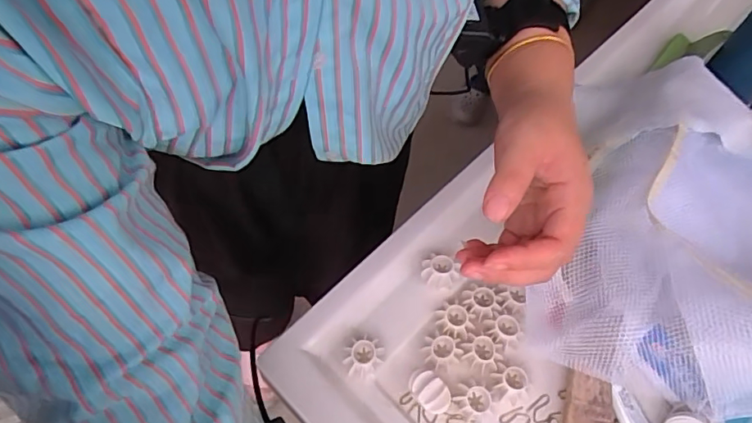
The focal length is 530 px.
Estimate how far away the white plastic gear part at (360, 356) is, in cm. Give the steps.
Endpoints: (363, 334), (363, 379)
True span ≈ 3.8 cm
Span in the image = 379 - 334 = 45 px
Depth = focal length · true span / span in the image = 530 · 3.8 / 45 = 44.8 cm
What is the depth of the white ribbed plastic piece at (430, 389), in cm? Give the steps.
Endpoints: (414, 377), (447, 410)
True span ≈ 3.7 cm
Span in the image = √((447 - 414)² + (410 - 377)²) = 47 px
Depth = focal length · true span / span in the image = 530 · 3.7 / 47 = 41.7 cm
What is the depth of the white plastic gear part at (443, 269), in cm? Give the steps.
Endpoints: (420, 275), (460, 275)
True span ≈ 3.6 cm
Span in the image = 460 - 420 = 40 px
Depth = focal length · true span / span in the image = 530 · 3.6 / 40 = 47.7 cm
